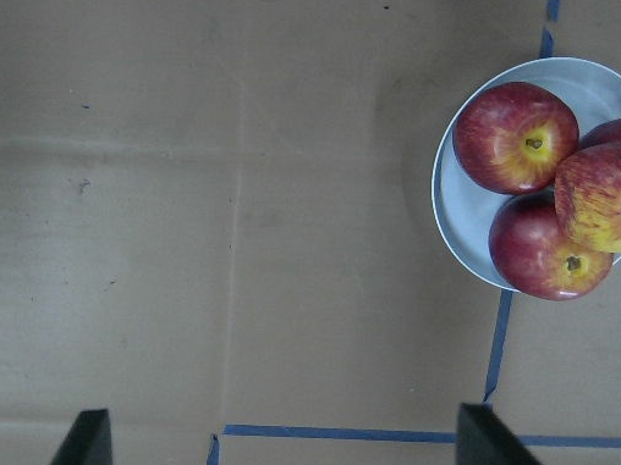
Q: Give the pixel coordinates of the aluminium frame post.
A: The camera can't see the aluminium frame post from here.
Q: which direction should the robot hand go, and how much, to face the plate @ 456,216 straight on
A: right by 6.3 inches, up by 1.1 inches
